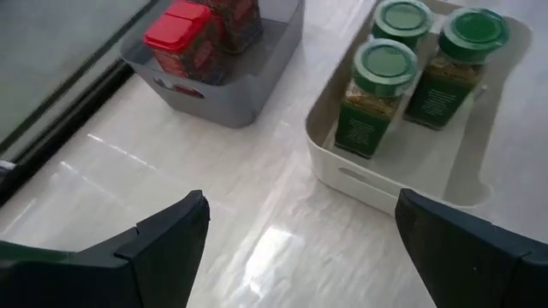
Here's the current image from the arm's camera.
> Could you estimate how far the surface at (x=472, y=99) is from the camera in mm? A rough figure will do.
297 millimetres.
> In three-dimensional space, how far apart are the surface at (x=201, y=163) and the shallow white plastic tray seen at (x=338, y=175) in mm? A rough figure will do.
151 millimetres.
> For the surface at (x=318, y=37) and the surface at (x=174, y=235), how much farther from the camera is the first in mm? A rough figure will do.
289 millimetres.
> I'd like the distance from the camera to the shallow white plastic tray seen at (x=338, y=175). (in mm) A rough figure will do.
230 millimetres.
> Which object, the surface at (x=297, y=294) or the surface at (x=289, y=45), has more distance to the camera?
The surface at (x=289, y=45).
> Which one is less deep in the scene, the surface at (x=283, y=242) or the surface at (x=201, y=163)?
The surface at (x=283, y=242).
